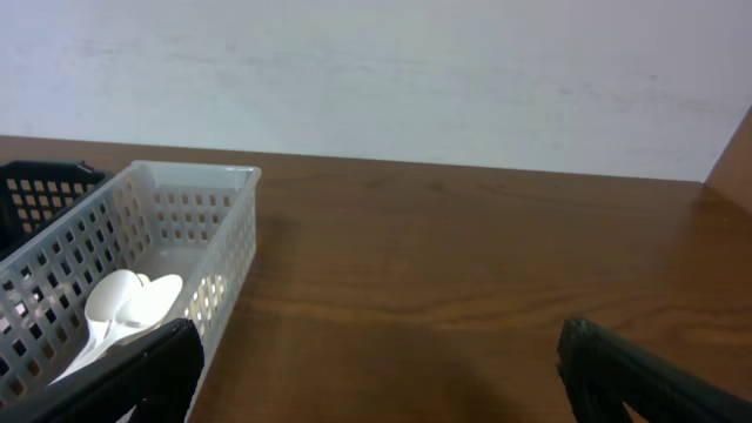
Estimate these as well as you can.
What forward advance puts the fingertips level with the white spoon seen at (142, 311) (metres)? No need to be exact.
0.16 m.
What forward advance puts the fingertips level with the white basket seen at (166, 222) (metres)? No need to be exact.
0.27 m.
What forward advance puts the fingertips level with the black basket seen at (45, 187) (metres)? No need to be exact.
0.25 m.
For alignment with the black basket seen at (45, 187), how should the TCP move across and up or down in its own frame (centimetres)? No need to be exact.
Left 30 cm, then down 5 cm.
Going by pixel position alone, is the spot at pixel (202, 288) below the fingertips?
No.
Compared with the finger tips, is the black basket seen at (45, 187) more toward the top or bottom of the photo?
Top.
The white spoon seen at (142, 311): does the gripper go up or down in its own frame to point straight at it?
Down.
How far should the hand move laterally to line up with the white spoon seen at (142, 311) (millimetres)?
Left 180 mm.
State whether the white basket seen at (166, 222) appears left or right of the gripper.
Left.
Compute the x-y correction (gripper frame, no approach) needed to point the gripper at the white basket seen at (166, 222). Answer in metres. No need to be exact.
Left 0.21 m, then down 0.10 m.
